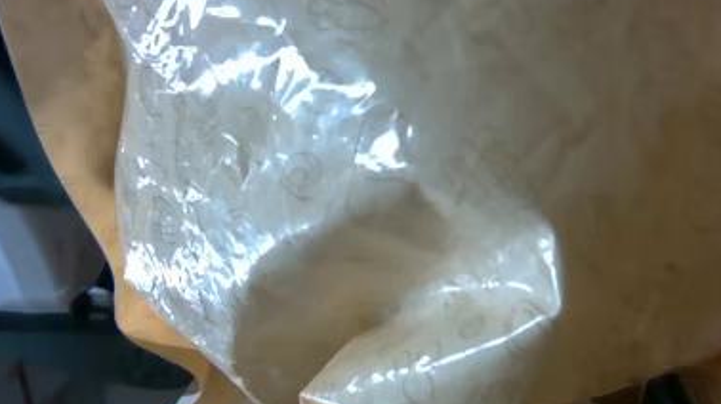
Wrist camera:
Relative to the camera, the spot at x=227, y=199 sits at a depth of 93 mm.
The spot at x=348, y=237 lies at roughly 83 mm from the camera.
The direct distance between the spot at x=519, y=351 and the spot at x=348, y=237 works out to 27 mm.
